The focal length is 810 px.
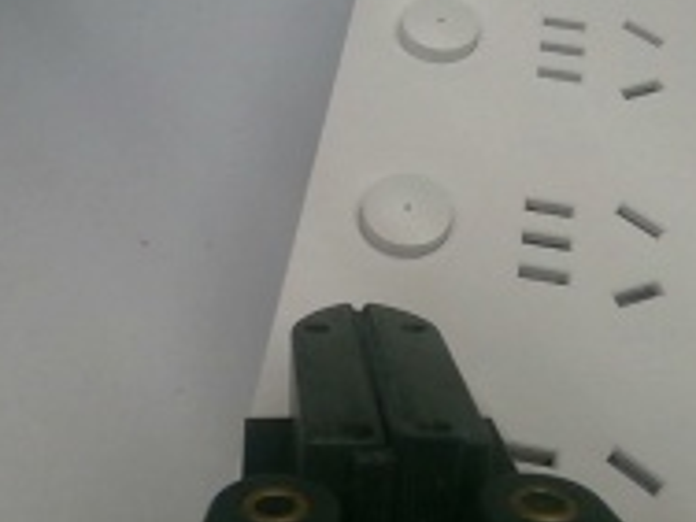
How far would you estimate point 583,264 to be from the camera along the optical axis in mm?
132

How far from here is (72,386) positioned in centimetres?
14.5

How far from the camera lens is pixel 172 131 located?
18.0 cm

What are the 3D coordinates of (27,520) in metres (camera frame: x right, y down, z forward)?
(-0.055, 0.045, 0.131)

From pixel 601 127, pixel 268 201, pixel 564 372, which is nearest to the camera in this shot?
pixel 564 372

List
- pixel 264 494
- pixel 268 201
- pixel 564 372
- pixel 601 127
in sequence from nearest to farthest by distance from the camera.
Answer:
pixel 264 494
pixel 564 372
pixel 601 127
pixel 268 201

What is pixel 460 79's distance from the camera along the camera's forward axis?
15.2cm

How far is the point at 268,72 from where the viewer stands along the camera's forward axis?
0.192 meters

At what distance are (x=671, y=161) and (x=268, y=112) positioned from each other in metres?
0.085

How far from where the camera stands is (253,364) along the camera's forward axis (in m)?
0.151

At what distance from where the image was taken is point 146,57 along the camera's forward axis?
0.192 m

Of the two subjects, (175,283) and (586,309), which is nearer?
(586,309)

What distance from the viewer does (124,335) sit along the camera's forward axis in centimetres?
15.2

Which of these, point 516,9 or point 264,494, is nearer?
point 264,494

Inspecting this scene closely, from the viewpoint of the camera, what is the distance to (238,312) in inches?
6.18

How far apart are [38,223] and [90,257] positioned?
1.4cm

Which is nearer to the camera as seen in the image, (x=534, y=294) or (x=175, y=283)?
(x=534, y=294)

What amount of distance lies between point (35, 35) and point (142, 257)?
71mm

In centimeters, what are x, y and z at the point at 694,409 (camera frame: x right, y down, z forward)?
(5.0, 2.2, 12.0)

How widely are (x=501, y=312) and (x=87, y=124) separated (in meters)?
0.105

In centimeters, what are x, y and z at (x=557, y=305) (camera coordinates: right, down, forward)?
(3.2, 0.7, 12.7)

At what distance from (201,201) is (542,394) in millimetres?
85

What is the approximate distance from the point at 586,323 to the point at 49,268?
0.335 feet
